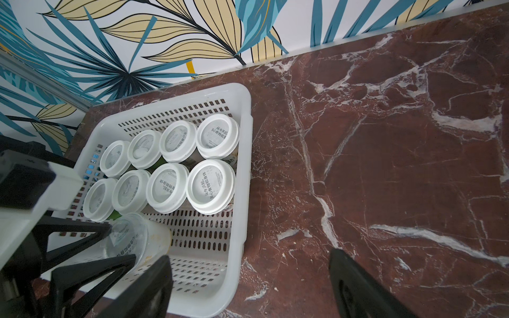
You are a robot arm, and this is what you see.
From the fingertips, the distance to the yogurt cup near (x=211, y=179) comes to 17.0 cm.
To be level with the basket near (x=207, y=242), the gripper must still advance 14.1 cm.
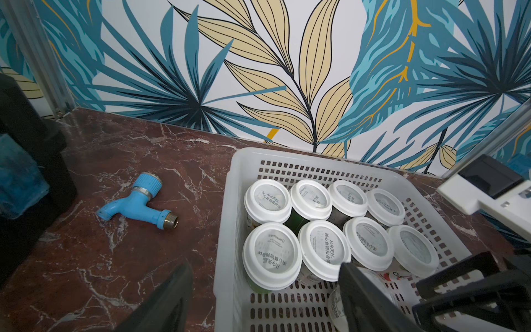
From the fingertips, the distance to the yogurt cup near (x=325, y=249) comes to 18.3 cm.
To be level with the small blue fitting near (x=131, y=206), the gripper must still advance 16.0 cm.
